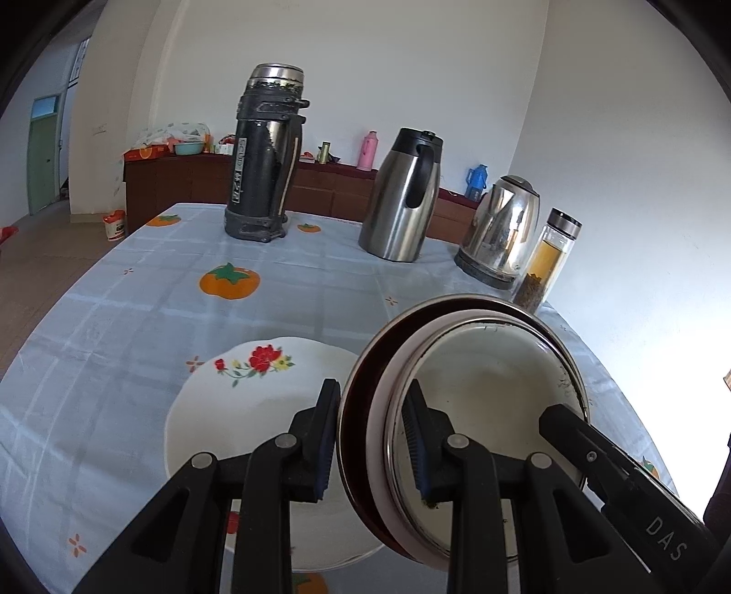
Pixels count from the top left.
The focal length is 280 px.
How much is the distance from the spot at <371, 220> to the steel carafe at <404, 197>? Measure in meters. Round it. 0.08 m
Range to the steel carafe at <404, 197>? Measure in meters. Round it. 0.47 m
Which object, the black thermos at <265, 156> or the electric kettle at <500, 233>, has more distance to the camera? The electric kettle
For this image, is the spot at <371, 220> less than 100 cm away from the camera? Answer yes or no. Yes
